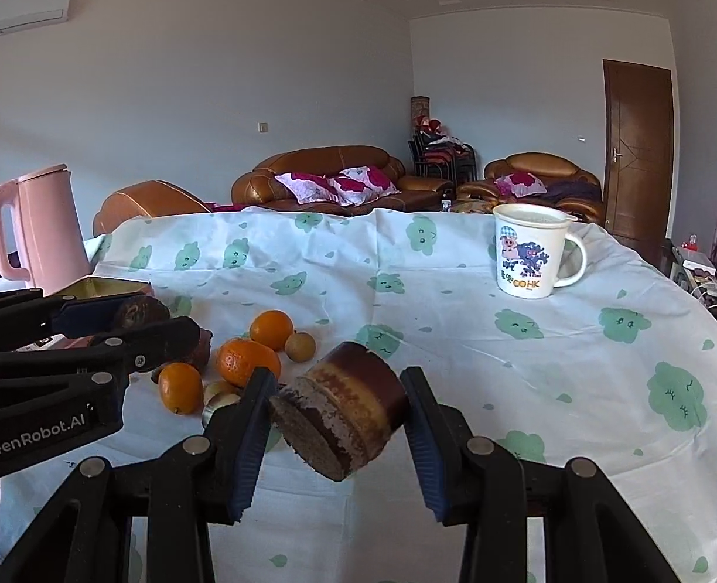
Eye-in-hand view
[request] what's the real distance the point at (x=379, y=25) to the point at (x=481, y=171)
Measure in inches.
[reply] 90.9 inches.
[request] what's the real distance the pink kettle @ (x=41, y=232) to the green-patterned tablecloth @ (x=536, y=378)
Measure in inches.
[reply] 27.6 inches.
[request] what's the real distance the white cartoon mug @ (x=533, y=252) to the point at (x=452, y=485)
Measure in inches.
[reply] 14.3 inches.
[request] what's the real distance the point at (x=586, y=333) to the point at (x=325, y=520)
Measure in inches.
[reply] 11.6 inches.
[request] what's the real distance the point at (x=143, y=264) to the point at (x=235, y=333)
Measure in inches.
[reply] 12.9 inches.
